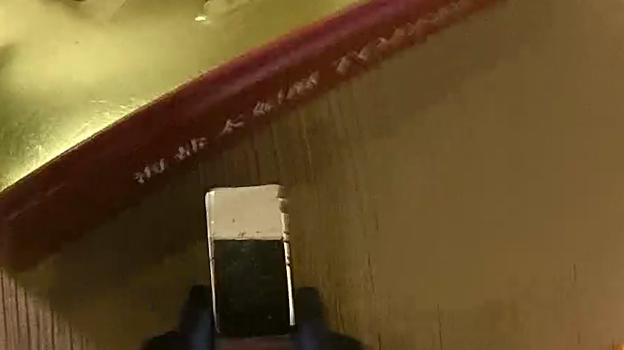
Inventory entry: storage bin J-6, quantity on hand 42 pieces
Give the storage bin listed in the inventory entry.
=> J-6
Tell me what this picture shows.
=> A gripper is around a small block with a pale end and a dark end, above a brown wood-grain surface, with a dark red strip and a shiny yellowish area at the upper left.
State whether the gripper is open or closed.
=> closed around the block
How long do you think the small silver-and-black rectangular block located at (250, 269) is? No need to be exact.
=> 41 mm
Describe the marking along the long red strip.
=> pale written characters
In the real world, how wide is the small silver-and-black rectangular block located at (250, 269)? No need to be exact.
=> 21 mm
